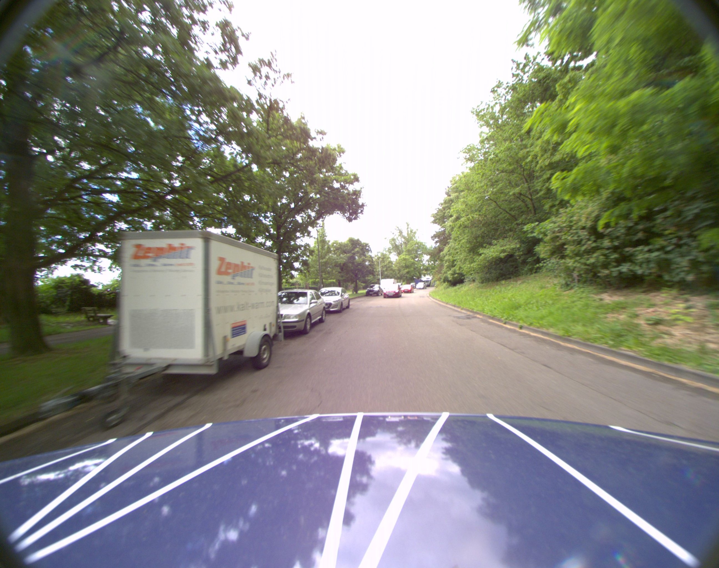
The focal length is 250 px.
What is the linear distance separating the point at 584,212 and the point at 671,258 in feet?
8.09

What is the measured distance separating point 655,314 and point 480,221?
15.6 m

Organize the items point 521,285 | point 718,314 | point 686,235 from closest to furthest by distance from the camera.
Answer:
point 718,314, point 686,235, point 521,285

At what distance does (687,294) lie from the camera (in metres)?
5.84

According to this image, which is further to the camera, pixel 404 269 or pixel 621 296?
pixel 404 269

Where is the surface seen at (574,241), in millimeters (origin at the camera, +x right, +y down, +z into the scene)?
(6709, -1433, 7937)

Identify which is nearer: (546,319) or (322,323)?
(546,319)

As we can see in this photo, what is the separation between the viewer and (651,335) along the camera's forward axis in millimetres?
5166

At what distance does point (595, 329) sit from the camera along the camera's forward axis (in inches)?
236

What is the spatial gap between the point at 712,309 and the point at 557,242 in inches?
184

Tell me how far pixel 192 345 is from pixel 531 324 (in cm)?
861

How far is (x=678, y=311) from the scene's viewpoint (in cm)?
555

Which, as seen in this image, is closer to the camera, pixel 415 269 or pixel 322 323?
pixel 322 323

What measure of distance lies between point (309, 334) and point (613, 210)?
953 centimetres

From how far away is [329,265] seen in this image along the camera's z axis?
26.9 meters

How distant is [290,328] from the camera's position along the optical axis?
749 cm

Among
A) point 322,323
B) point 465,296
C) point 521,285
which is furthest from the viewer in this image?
point 465,296

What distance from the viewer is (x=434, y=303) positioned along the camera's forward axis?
2049 cm

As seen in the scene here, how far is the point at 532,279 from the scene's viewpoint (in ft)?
47.8

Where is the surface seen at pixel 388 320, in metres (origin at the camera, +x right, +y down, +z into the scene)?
(1.27, 1.56, 11.72)

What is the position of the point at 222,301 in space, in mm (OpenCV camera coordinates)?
(-2187, 225, 3991)

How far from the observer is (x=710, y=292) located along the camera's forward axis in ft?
18.2

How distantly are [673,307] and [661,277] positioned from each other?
741mm
